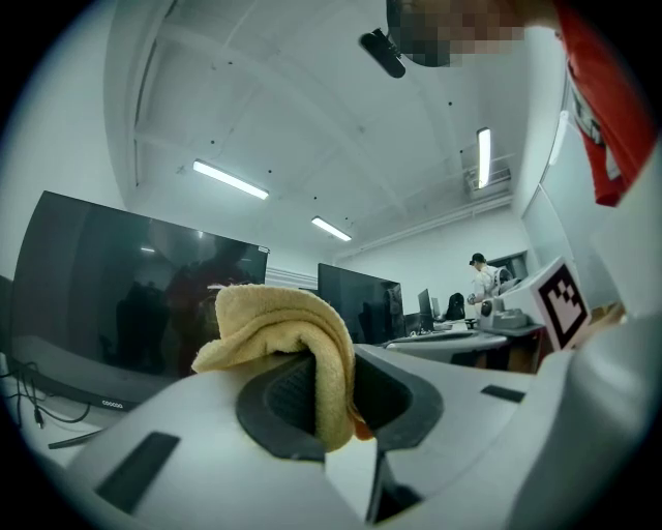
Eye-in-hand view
Where along the depth axis is the point at (291, 145), counting from the camera?
Answer: 2.08 m
how much deeper in the frame is the point at (278, 271) than the point at (391, 155)
Answer: 1.26 m
Range to the point at (390, 235)?
Answer: 3.88 m
